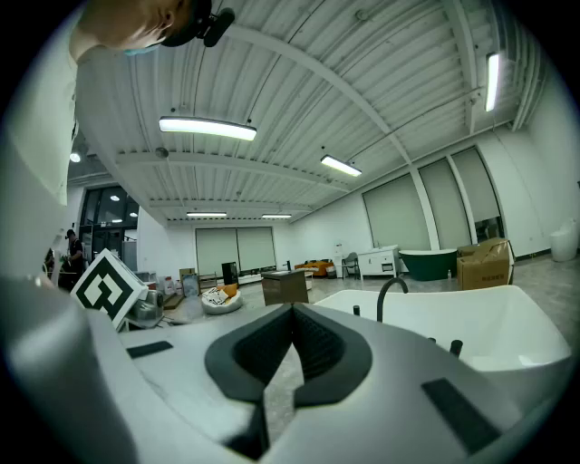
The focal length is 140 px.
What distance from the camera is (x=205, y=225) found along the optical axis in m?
5.086

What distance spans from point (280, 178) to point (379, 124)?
2362mm

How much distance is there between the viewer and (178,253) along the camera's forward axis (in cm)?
434.2

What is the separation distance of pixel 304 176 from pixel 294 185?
65.5cm

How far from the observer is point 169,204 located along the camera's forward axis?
2947 mm

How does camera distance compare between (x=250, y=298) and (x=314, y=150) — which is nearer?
(x=314, y=150)

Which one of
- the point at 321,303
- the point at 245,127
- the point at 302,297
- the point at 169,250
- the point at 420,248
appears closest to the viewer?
the point at 321,303

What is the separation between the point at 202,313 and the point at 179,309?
840mm

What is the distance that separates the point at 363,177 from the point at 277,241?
4565 mm

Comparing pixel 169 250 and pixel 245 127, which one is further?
pixel 169 250

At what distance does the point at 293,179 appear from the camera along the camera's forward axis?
3359mm

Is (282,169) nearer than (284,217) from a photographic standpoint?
Yes

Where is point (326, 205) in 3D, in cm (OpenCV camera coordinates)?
(129.4, -115.5, 514.7)

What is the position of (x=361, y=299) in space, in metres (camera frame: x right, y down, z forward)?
(0.610, 0.580, 1.093)

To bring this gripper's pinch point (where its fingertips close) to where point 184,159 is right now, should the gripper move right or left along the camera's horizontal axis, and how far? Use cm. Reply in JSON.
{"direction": "left", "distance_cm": 175.3}

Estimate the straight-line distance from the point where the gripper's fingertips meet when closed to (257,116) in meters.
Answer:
2.224

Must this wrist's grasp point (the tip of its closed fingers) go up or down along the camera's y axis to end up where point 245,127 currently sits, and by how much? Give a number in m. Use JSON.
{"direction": "up", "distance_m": 1.366}

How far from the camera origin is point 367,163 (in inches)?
114.32

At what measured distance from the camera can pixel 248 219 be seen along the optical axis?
6.165m

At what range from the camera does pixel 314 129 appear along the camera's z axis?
6.071 ft

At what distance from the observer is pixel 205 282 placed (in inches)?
175.93

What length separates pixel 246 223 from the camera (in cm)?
606.2

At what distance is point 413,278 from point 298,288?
2.625 meters

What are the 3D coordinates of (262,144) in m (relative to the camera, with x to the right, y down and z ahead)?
(-0.522, -1.533, 2.039)

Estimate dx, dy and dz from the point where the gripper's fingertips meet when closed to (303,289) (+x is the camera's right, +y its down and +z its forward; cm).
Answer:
(16.2, 80.4, 195.8)

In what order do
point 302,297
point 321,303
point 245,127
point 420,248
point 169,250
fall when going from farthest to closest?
1. point 169,250
2. point 420,248
3. point 302,297
4. point 245,127
5. point 321,303

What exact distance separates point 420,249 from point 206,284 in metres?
6.807
